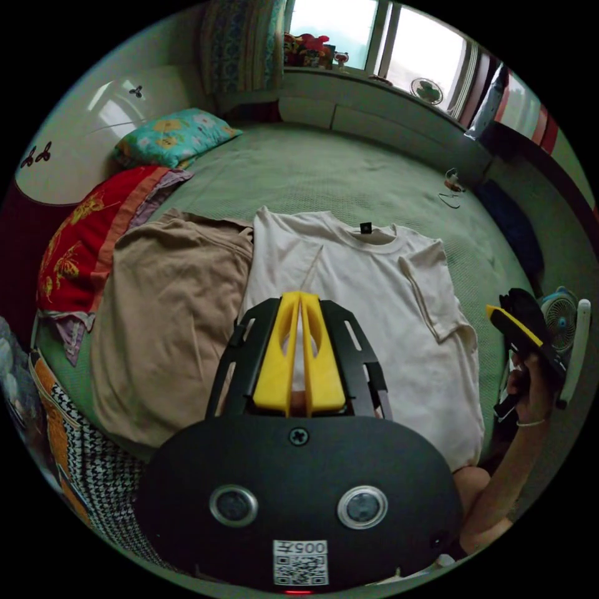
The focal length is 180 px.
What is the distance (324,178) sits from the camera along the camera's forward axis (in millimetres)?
479

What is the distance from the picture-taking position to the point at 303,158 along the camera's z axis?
0.56 m

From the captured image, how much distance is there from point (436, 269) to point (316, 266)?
30.1cm

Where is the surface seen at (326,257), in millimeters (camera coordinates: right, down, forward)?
(47, -89, 327)

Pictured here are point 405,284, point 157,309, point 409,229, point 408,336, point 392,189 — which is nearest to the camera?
point 157,309

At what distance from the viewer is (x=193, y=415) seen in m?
0.18

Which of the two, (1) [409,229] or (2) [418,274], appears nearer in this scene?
(2) [418,274]

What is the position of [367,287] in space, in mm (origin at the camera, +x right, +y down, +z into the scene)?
(123, -31, 315)

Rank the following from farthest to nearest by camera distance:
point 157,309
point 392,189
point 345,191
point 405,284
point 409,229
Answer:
point 392,189, point 345,191, point 409,229, point 405,284, point 157,309

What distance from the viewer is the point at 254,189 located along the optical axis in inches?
16.76

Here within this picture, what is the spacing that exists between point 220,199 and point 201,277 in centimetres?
32.1

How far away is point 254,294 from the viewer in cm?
25.4

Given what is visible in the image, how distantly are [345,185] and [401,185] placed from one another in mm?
325

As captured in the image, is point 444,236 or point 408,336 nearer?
point 408,336

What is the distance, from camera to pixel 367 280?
0.32m

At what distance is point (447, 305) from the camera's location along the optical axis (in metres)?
0.31

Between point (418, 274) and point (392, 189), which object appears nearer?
point (418, 274)

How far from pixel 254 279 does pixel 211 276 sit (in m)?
0.06

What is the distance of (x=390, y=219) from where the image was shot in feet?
1.38

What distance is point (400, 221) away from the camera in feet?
1.40

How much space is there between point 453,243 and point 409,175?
52.8 centimetres

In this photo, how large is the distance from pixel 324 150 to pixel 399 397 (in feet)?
3.17

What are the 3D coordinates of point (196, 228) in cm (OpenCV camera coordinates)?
(-17.9, -12.9, 25.0)
